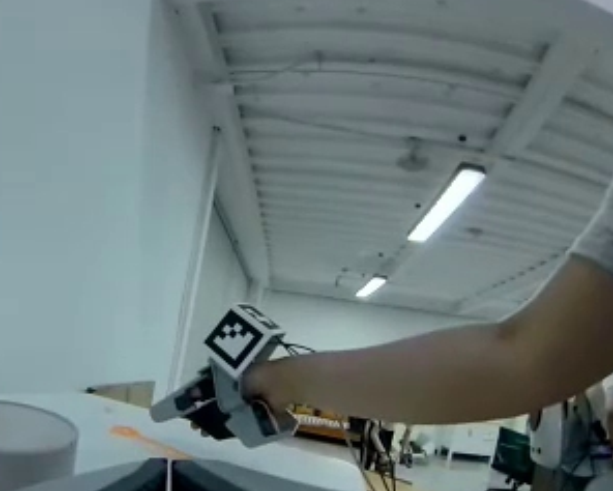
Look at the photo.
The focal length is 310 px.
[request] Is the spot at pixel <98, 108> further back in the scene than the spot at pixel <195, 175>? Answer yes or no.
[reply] No.
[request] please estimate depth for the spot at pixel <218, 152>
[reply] Roughly 2.2 metres.
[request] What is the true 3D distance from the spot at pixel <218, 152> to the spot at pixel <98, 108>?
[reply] Roughly 1.4 metres.
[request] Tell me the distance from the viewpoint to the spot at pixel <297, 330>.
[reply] Roughly 4.7 metres.
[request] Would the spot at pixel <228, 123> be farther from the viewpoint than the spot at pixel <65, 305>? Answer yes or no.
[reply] Yes.
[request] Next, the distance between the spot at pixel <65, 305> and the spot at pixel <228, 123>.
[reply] Roughly 1.9 metres.
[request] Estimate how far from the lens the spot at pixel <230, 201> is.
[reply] Roughly 3.2 metres.
